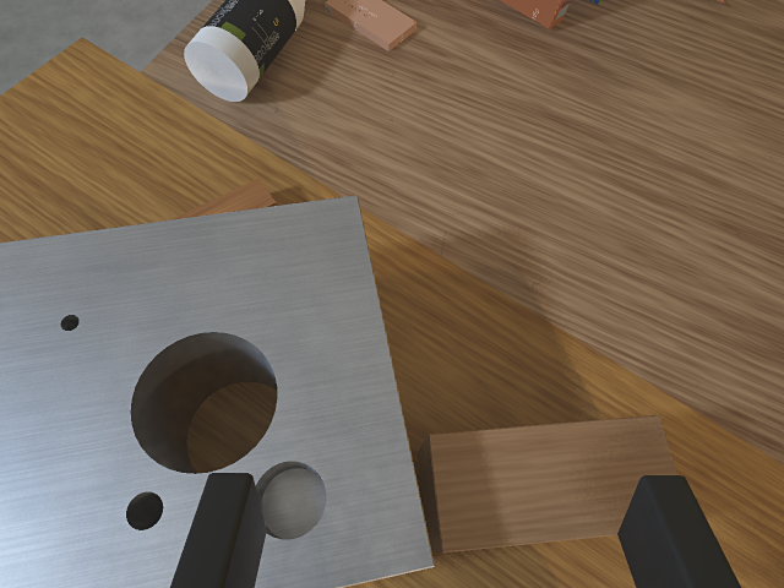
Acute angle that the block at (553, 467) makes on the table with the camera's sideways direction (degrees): 5°
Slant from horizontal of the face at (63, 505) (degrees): 0°
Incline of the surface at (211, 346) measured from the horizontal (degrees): 90°
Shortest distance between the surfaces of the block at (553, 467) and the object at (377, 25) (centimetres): 27.8 centimeters
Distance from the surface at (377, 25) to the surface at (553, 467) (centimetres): 32.0 centimeters
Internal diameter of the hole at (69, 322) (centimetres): 0.7 centimeters
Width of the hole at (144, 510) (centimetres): 1.2 centimeters
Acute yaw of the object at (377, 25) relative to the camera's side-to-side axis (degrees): 40°
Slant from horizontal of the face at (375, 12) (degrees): 0°
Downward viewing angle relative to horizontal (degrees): 65°
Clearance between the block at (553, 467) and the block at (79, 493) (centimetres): 0.6 centimeters
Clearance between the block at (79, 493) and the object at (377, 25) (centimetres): 17.5 centimeters
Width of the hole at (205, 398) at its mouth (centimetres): 5.4 centimeters
